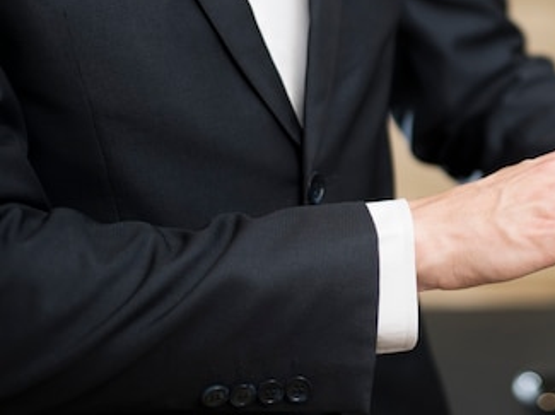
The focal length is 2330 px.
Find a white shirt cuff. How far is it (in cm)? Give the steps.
Location: (397, 277)
Edges: (391, 200), (400, 350)
Span in pixels = √((400 − 391)² + (350 − 200)²) = 150 px
Real span ≈ 8.4 cm
Depth = focal length × real span / span in pixels = 2330 × 8.4 / 150 = 130.5 cm
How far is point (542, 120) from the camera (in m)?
1.562
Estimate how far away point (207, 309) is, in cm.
128.2
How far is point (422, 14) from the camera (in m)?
1.602
